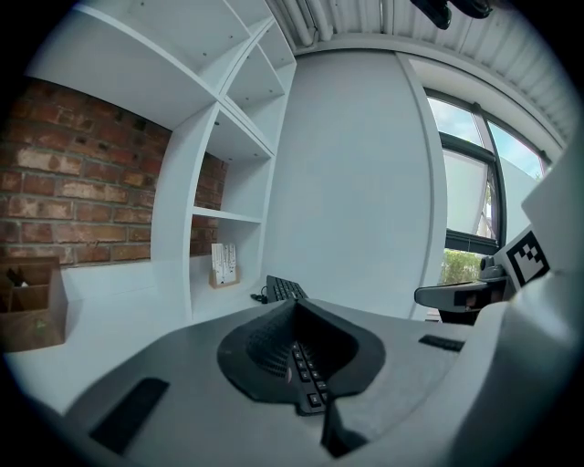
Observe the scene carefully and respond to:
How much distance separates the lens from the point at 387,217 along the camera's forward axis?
2.044 feet

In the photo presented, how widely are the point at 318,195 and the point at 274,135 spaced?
0.394m

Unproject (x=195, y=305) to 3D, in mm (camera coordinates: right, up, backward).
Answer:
(-254, -190, -293)

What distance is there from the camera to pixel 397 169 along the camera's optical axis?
0.601m

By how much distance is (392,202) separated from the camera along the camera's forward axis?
0.613m

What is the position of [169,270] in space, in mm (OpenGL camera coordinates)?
(-280, -86, -245)

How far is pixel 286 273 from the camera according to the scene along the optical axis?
0.807 metres

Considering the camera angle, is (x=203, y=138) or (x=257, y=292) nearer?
(x=203, y=138)

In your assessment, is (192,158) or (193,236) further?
(193,236)

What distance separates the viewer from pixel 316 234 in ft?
2.460

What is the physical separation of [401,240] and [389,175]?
1.140ft

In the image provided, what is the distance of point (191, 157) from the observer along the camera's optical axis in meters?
0.227

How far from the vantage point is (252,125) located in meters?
0.340

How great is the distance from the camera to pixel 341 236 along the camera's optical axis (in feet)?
2.305

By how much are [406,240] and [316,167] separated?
63.5cm

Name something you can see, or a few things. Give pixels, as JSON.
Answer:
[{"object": "tall window", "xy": [474, 211]}]

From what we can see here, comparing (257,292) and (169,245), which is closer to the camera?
(169,245)
